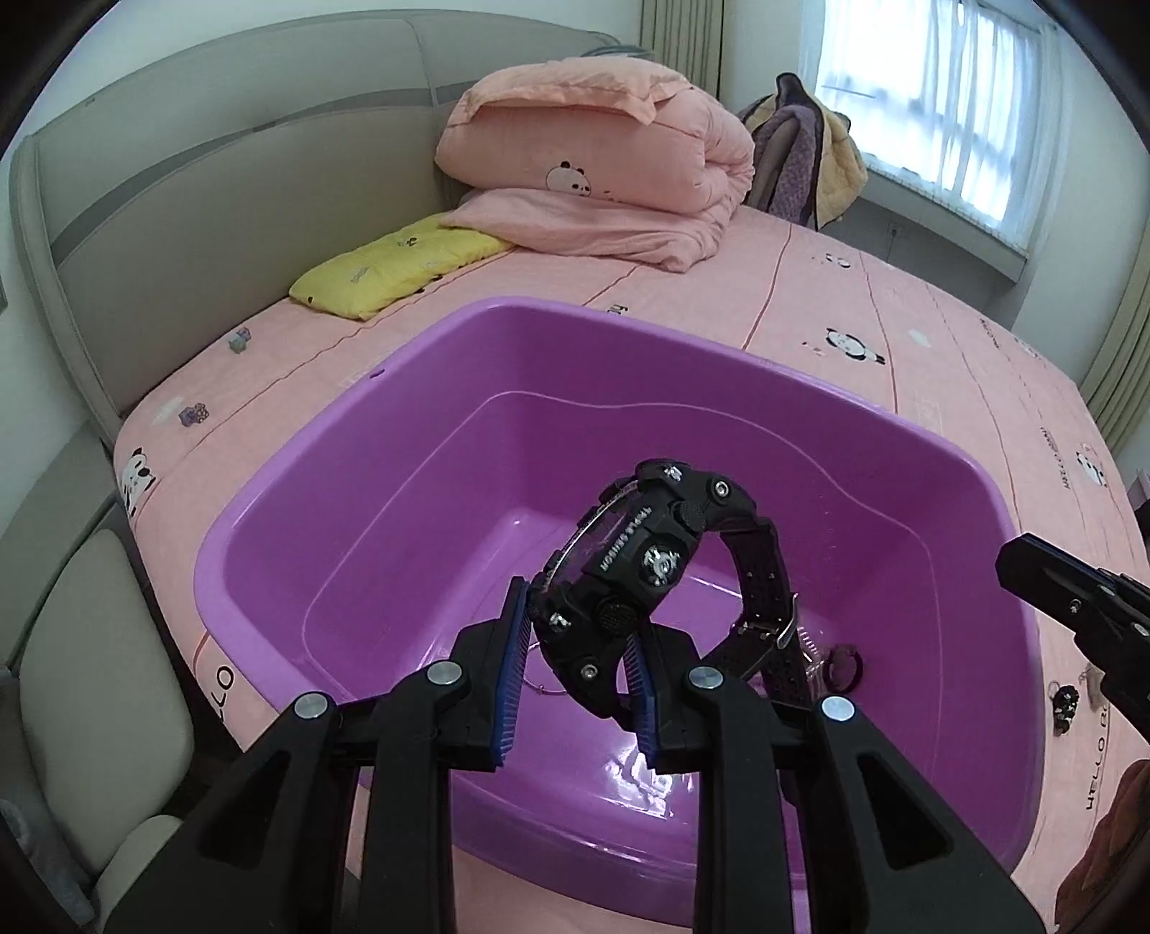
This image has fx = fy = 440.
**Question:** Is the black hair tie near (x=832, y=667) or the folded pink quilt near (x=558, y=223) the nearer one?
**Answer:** Should be the black hair tie.

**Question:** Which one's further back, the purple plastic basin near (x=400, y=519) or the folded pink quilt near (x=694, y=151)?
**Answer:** The folded pink quilt is further.

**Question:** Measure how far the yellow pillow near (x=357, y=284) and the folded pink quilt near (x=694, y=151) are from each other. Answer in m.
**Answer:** About 0.644 m, straight-line.

